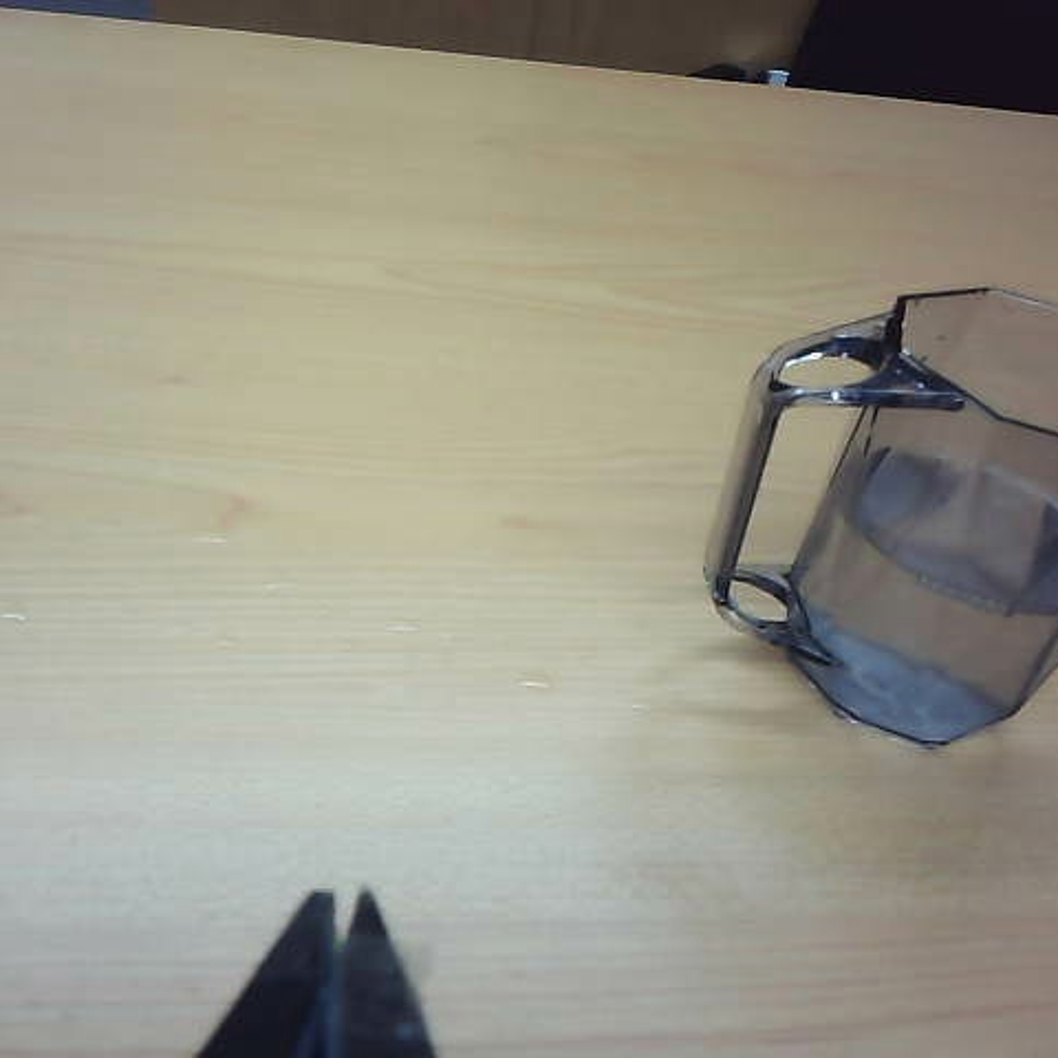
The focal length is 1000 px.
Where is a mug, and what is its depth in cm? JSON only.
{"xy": [951, 541], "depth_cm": 24.3}
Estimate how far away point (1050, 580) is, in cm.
23.8
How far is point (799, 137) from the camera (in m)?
0.767
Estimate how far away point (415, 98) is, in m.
0.733
